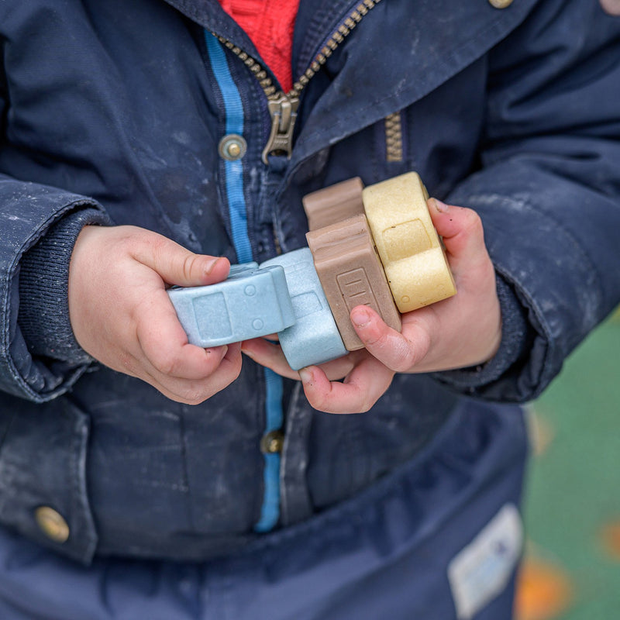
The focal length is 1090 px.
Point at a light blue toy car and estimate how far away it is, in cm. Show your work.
Position in the image: (235, 306)
Edge pixels: (179, 318), (287, 295)
Apparent size = √((287 - 179)² + (318 - 295)²) = 110 px
Physical size ≈ 4.8 cm
Distance = focal length × physical size / apparent size = 1090 × 4.8 / 110 = 47.6 cm
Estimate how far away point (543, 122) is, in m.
0.605
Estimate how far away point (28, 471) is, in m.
0.611
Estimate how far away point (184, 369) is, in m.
0.466
